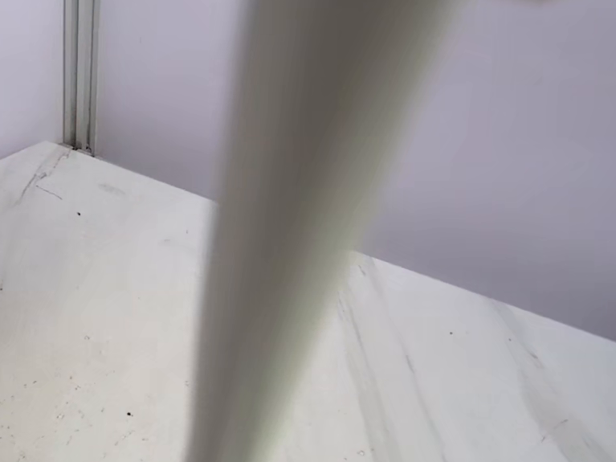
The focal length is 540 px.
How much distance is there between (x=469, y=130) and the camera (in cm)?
57.4

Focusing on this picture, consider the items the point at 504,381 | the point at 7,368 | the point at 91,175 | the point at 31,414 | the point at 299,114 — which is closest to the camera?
the point at 299,114

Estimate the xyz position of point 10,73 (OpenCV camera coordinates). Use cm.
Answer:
(-32.0, -16.8, 55.3)

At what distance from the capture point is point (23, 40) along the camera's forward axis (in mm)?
563

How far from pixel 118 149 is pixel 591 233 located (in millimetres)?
499

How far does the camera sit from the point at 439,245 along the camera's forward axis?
61.6cm

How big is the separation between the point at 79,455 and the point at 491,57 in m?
0.456

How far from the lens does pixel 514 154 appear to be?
572mm

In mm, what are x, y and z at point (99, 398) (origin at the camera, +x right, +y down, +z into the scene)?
(-128, 99, 316)

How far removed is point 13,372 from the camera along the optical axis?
309 millimetres

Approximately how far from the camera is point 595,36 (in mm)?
528

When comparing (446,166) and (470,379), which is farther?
(446,166)

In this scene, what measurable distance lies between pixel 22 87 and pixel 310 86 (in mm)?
636

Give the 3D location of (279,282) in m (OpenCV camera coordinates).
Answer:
(-0.003, 0.004, 0.052)

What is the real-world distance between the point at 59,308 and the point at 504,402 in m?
0.321

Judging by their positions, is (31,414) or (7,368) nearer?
(31,414)

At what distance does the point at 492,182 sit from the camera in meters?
0.584

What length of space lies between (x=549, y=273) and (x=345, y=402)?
28.9 cm

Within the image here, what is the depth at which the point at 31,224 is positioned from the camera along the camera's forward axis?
0.461 meters

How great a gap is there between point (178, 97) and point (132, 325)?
1.104 feet

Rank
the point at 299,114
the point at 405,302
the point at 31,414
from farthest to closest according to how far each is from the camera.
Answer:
1. the point at 405,302
2. the point at 31,414
3. the point at 299,114

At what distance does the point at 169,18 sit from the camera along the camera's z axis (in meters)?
0.618

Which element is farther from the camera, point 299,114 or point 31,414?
point 31,414
